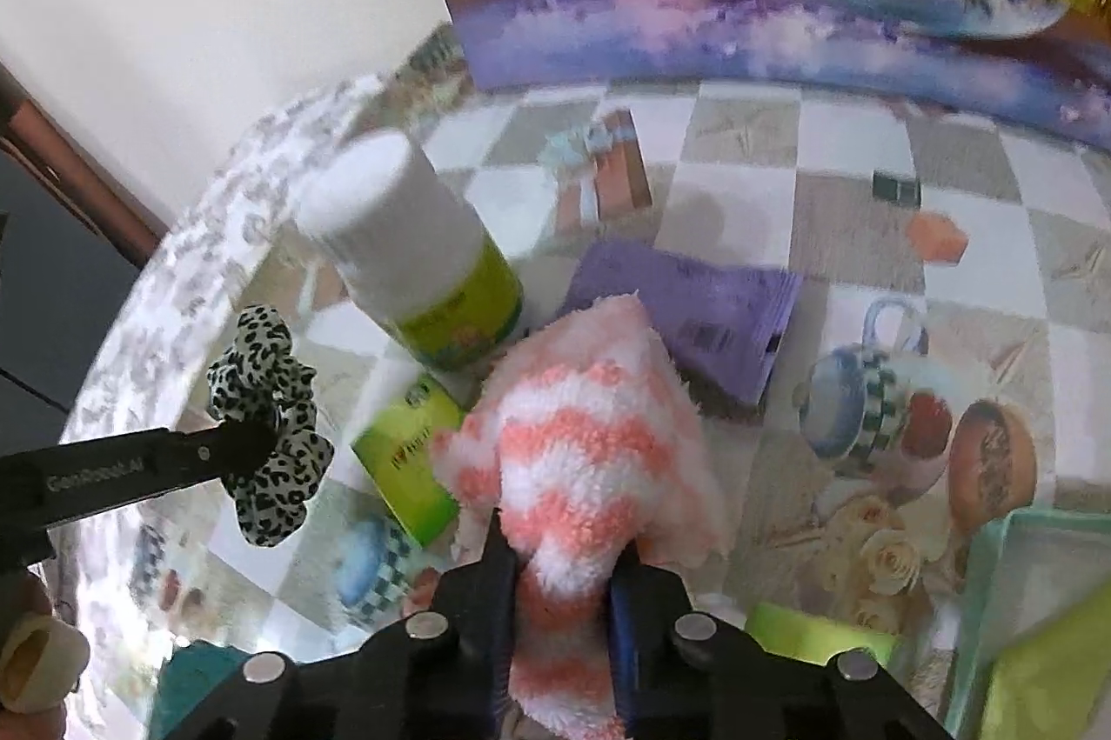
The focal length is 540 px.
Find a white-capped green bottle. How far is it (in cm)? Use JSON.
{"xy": [413, 258], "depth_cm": 17.3}
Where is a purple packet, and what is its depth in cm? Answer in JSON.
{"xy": [700, 310], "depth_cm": 19.0}
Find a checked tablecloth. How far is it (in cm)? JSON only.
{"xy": [848, 223], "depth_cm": 20.7}
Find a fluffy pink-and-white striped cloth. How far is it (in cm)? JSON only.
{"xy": [587, 441], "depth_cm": 9.3}
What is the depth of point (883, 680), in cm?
5.8
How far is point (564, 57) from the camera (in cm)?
31.0
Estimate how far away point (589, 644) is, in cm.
9.5
